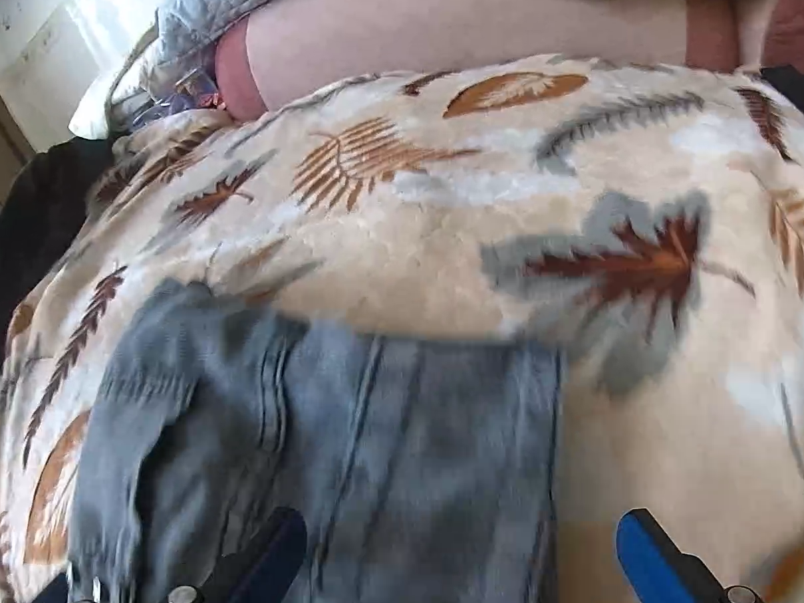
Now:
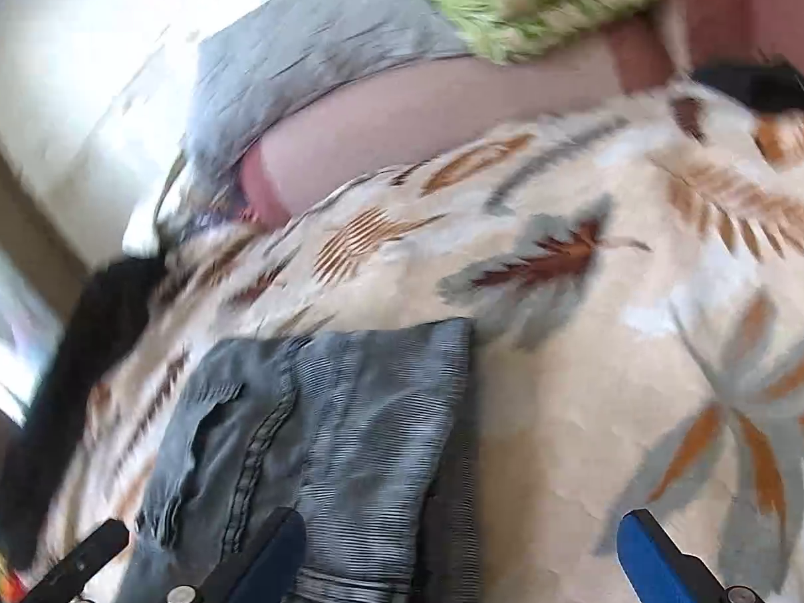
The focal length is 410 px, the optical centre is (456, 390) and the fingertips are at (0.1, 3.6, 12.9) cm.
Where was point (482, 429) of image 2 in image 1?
[556, 510]
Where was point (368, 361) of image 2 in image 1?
[413, 410]
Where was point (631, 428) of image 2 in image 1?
[731, 546]
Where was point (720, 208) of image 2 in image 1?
out of view
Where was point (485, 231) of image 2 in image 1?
[539, 190]
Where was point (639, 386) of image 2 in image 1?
[743, 491]
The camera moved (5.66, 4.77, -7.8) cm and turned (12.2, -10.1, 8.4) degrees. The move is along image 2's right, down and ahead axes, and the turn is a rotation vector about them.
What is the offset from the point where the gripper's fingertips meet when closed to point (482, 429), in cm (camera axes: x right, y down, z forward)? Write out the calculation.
Same point in image 1: (556, 510)
Lens distortion: small
Without the rotation = (556, 510) rotated by (-12.2, 10.1, -8.4) degrees = (677, 600)
Parallax in x = 677 − 482 = 195 px
Pixels from centre = 677 − 456 = 221 px
Depth = (focal length × move right − pixels from centre × move ahead) / parallax = (410 × 5.66 − 221 × (-7.8)) / 195 = (2320.6 − (-1723.8)) / 195 = 4044.4 / 195 = 20.7 cm
Right of the camera = (x − centre x) × depth / focal length = (482 − 456) × 20.7 / 410 = 1.3 cm
Down from the camera = (y − centre y) × depth / focal length = (429 − 390) × 20.7 / 410 = 2.0 cm
Offset = (right, down, depth) − fingertips = (1.3, 2.0, 20.7) − (0.1, 3.6, 12.9) = (1.2, -1.6, 7.8) cm
Between the fingers? no
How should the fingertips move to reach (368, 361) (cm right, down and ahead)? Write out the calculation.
Same point in image 1: (413, 410)
Lens distortion: small
Without the rotation = (413, 410) rotated by (-12.2, 10.1, -8.4) degrees = (495, 501)
Parallax in y = 501 − 361 = 140 px
Pixels from centre = 501 − 390 = 111 px
Depth = (focal length × move down − pixels from centre × move ahead) / parallax = (410 × 4.77 − 111 × (-7.8)) / 140 = (1955.7 − (-865.8)) / 140 = 2821.5 / 140 = 20.2 cm
Right of the camera = (x − centre x) × depth / focal length = (368 − 456) × 20.2 / 410 = -4.3 cm
Down from the camera = (y − centre y) × depth / focal length = (361 − 390) × 20.2 / 410 = -1.4 cm
Offset = (right, down, depth) − fingertips = (-4.3, -1.4, 20.2) − (0.1, 3.6, 12.9) = (-4.4, -5.0, 7.3) cm
Between the fingers? no
